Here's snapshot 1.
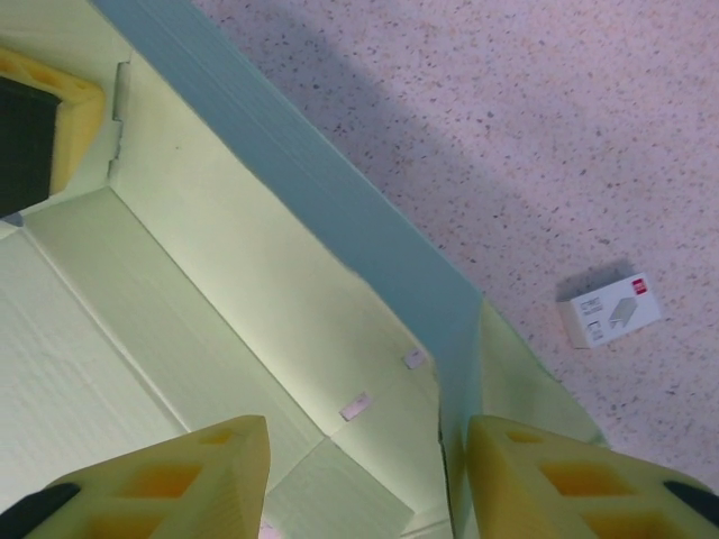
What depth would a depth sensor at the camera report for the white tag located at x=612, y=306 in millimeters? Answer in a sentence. The depth at the white tag located at x=612, y=306 is 255 millimetres.
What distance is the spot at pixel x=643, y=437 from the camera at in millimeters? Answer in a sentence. The spot at pixel x=643, y=437 has a depth from the camera of 264 millimetres.
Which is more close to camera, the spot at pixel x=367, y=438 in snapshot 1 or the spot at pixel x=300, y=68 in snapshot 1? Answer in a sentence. Of the spot at pixel x=367, y=438 in snapshot 1 and the spot at pixel x=300, y=68 in snapshot 1, the lower depth value goes to the spot at pixel x=367, y=438 in snapshot 1.
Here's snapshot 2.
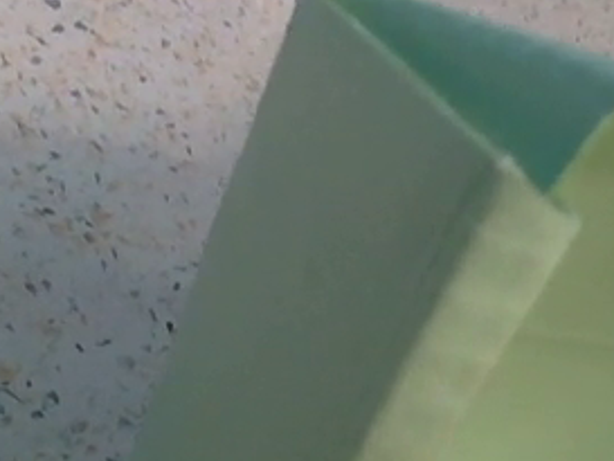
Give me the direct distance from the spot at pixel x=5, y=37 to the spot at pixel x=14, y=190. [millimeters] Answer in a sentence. In the real scene, the spot at pixel x=5, y=37 and the spot at pixel x=14, y=190 are separated by 46 millimetres, point to point.
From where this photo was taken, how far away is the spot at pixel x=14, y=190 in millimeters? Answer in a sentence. The estimated depth of the spot at pixel x=14, y=190 from the camera is 171 millimetres.
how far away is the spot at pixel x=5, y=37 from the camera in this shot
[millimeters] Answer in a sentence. The spot at pixel x=5, y=37 lies at roughly 197 millimetres from the camera.
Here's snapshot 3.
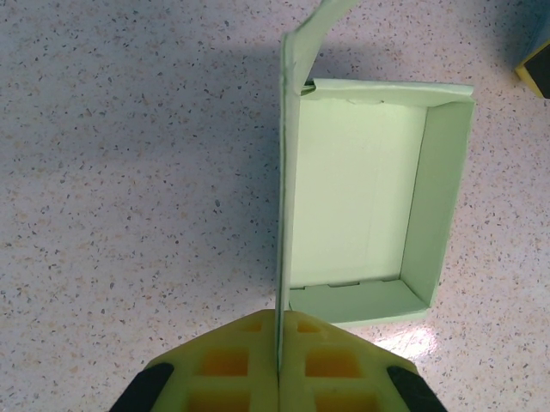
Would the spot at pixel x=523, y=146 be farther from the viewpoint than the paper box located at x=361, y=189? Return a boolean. true
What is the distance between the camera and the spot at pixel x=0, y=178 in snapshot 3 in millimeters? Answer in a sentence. The estimated depth of the spot at pixel x=0, y=178 in snapshot 3 from the camera is 229 millimetres.
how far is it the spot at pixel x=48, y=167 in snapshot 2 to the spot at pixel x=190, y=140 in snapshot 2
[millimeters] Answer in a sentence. The estimated distance from the spot at pixel x=190, y=140 in snapshot 2 to the spot at pixel x=48, y=167 in snapshot 2 is 40 millimetres.
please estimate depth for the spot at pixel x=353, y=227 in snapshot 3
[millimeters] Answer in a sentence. The depth at the spot at pixel x=353, y=227 in snapshot 3 is 250 millimetres.
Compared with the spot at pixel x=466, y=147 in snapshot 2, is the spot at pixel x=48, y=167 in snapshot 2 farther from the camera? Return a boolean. true
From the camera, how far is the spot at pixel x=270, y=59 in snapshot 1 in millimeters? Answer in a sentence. The depth of the spot at pixel x=270, y=59 in snapshot 1 is 256 millimetres.
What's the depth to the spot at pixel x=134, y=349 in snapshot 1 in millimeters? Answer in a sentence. The camera sees the spot at pixel x=134, y=349 in snapshot 1 at a depth of 170 millimetres.
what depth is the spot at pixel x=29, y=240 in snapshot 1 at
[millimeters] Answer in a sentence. The spot at pixel x=29, y=240 in snapshot 1 has a depth from the camera of 172 millimetres.
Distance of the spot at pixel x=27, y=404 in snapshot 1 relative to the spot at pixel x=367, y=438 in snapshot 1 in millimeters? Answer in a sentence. The spot at pixel x=367, y=438 in snapshot 1 and the spot at pixel x=27, y=404 in snapshot 1 sit about 121 millimetres from each other.
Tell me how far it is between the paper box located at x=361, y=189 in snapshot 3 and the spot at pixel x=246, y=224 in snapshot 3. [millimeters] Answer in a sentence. The distance from the paper box located at x=361, y=189 in snapshot 3 to the spot at pixel x=246, y=224 in snapshot 3 is 90 millimetres.
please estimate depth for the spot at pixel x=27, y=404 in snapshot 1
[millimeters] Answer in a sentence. Seen from the camera, the spot at pixel x=27, y=404 in snapshot 1 lies at a depth of 152 millimetres.
